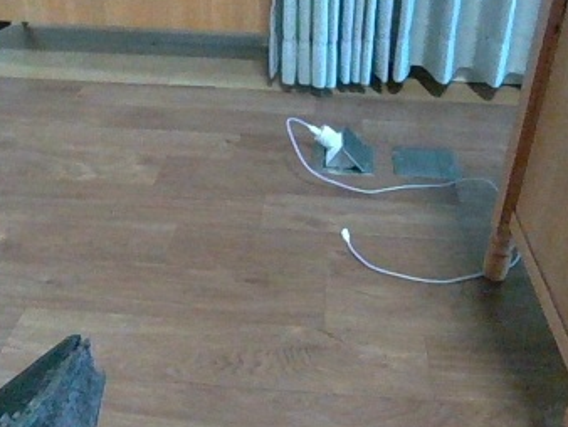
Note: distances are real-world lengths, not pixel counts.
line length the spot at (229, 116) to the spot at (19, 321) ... 27.9 inches
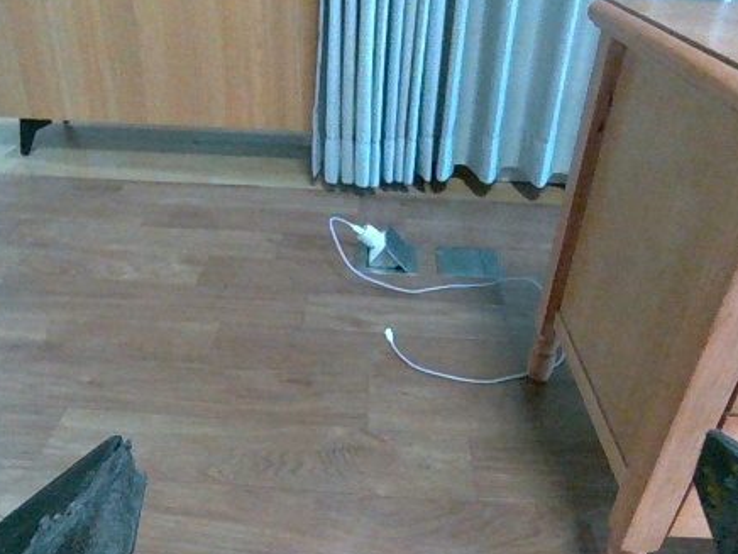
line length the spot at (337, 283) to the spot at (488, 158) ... 23.0 inches
